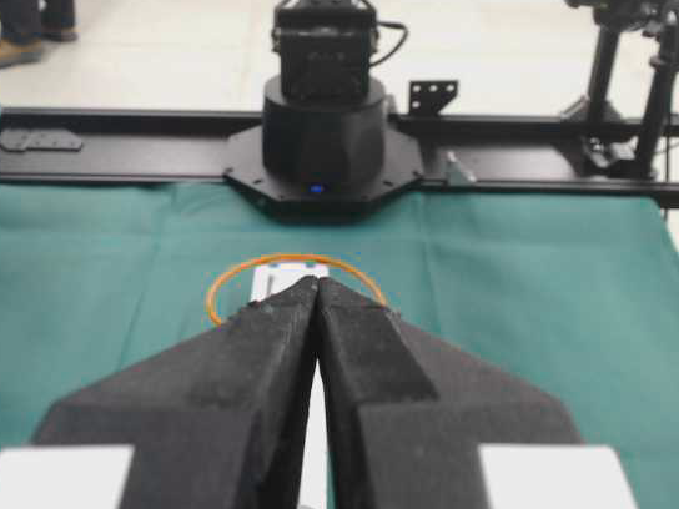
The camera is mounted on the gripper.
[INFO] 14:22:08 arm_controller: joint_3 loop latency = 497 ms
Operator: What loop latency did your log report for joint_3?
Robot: The log reported a loop latency of 497 ms for joint_3.
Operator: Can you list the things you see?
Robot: Green cloth, orange loop, white object, black robot base, metal rail, black stands, someone's shoes, gripper fingers
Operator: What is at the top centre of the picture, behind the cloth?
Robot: The black base of a robot arm
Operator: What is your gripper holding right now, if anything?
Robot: My gripper doesn't appear to be holding anything; its fingers look closed together.
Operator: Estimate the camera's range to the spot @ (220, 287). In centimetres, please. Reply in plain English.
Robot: I'd estimate 65 cm.
